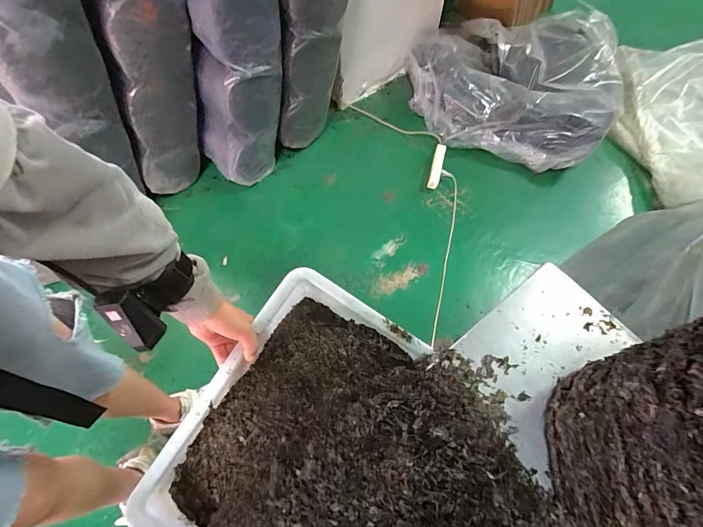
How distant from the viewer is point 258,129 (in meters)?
1.040

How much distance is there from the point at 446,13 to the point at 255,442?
1.797 m

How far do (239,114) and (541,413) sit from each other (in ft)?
3.245

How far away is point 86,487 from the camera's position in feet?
2.075

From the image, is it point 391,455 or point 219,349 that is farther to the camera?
point 219,349

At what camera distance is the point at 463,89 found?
1.231 meters

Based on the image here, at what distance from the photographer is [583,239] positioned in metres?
1.260

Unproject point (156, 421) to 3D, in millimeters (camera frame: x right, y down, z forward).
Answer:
(-460, 373, 863)

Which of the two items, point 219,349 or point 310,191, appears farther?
point 310,191

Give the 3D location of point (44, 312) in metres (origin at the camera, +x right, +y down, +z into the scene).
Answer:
(-0.400, 0.063, 0.476)

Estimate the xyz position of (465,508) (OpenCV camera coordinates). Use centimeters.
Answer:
(10.1, 21.7, 32.3)

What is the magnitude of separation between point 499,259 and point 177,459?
1.008 m

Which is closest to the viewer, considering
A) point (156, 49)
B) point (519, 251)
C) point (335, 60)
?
point (156, 49)

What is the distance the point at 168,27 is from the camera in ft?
2.781

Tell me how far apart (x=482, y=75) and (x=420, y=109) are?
228 mm

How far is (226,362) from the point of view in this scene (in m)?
0.460

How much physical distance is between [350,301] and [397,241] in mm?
701

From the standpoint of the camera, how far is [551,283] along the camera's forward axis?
1.412ft

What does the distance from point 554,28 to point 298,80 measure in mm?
1082

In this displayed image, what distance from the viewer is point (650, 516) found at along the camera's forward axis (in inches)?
9.27

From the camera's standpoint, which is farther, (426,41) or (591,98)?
(426,41)

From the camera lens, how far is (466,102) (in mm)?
1230

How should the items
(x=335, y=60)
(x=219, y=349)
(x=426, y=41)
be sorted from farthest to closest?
1. (x=426, y=41)
2. (x=335, y=60)
3. (x=219, y=349)
